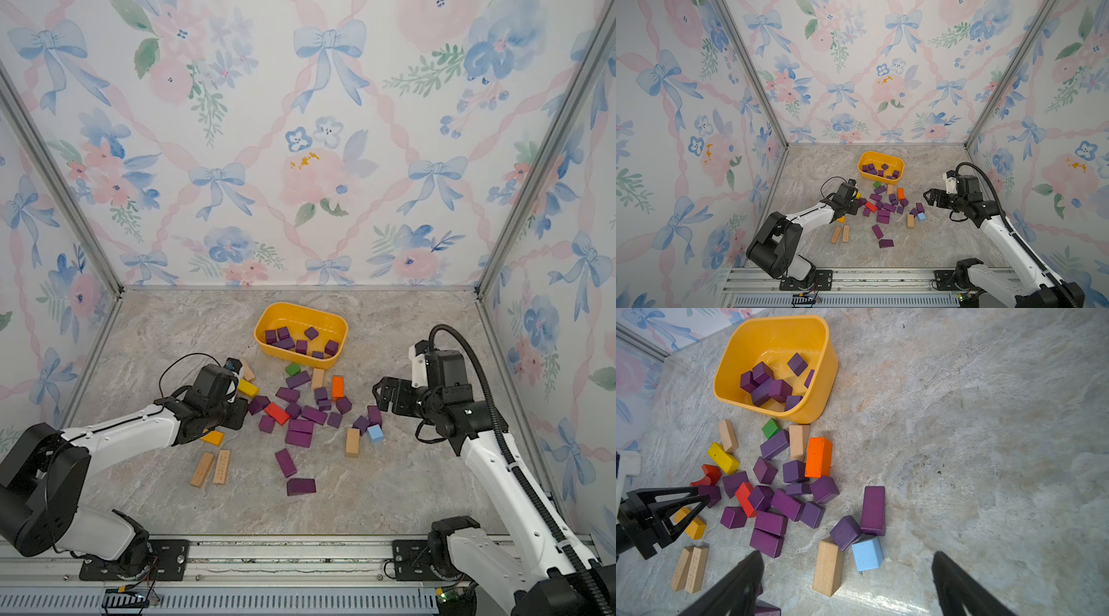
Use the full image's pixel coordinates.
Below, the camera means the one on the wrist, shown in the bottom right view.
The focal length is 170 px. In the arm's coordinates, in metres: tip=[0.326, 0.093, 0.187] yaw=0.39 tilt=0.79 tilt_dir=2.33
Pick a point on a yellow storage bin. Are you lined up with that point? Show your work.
Yellow storage bin: pixel (826, 374)
Going straight down, the gripper lands at: (893, 529)
Gap right in the picture ~ -0.094 m
Gap up in the picture ~ 0.235 m
Picture right, in the arm's axes = (cos(yaw), sin(yaw)) = (cos(0.39), sin(0.39)) = (0.925, 0.380)
Picture up, in the arm's axes = (-sin(yaw), cos(yaw)) = (-0.380, 0.925)
Move = gap right * picture right + gap up * picture up = -0.094 * (0.925, 0.380) + 0.235 * (-0.380, 0.925) = (-0.176, 0.182) m
New position = tip + move = (0.326, 0.093) + (-0.176, 0.182) = (0.150, 0.275) m
Length of the move = sqrt((-0.176)**2 + 0.182**2) = 0.253 m
Lined up (within 0.02 m)? 0.253 >= 0.02, so no
